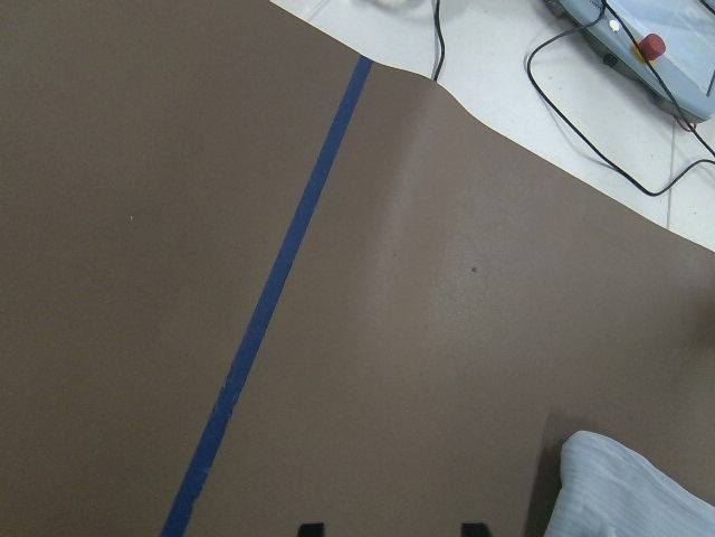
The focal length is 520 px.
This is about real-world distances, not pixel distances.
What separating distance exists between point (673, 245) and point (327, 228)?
0.999 ft

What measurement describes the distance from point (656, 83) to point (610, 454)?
1.612 feet

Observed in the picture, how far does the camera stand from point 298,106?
334mm

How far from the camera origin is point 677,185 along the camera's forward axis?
24.64 inches

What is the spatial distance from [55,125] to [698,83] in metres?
0.726

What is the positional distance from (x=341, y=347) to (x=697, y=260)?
0.333 m

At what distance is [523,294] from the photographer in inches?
14.17

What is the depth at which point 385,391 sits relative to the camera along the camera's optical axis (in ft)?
0.991

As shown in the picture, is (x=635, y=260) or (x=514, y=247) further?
(x=635, y=260)

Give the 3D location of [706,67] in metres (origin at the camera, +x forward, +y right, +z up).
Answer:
(0.684, 0.462, 0.270)

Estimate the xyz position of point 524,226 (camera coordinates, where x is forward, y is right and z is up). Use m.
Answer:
(0.378, 0.121, 0.033)

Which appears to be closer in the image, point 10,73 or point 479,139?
point 10,73

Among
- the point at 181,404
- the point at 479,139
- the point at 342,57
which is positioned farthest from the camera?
the point at 479,139

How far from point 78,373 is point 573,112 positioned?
563 millimetres

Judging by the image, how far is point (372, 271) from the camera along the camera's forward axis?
32.1 centimetres

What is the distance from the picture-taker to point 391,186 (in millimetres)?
344

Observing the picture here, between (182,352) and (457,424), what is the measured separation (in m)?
0.165

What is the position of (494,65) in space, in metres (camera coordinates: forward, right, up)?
(0.567, 0.149, 0.225)

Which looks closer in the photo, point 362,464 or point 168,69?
point 362,464

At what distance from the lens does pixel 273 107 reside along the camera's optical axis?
0.327 m

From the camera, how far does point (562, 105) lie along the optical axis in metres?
0.590

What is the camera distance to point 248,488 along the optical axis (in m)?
0.260

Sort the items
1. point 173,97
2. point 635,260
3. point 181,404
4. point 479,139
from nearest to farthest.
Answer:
point 181,404 → point 173,97 → point 479,139 → point 635,260
